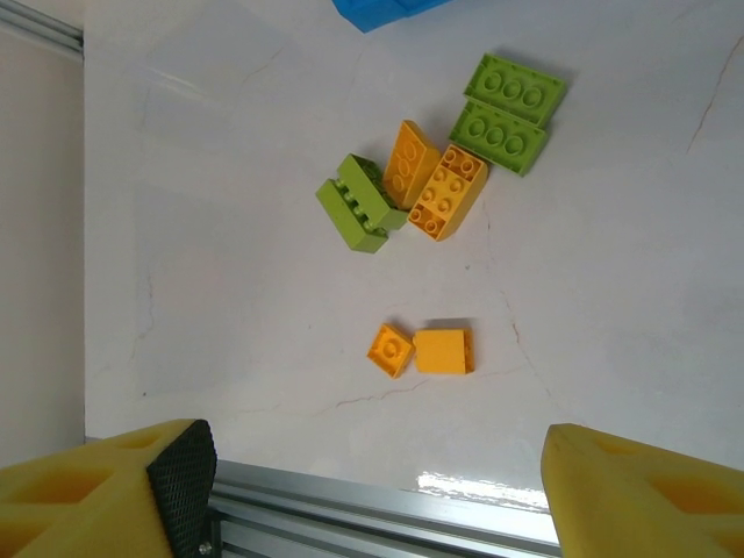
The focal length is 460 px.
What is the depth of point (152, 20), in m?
0.624
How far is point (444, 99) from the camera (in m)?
0.350
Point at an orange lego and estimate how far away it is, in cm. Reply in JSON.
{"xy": [414, 157], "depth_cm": 32.7}
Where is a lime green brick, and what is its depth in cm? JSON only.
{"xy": [334, 197], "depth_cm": 37.0}
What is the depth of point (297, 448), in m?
0.425
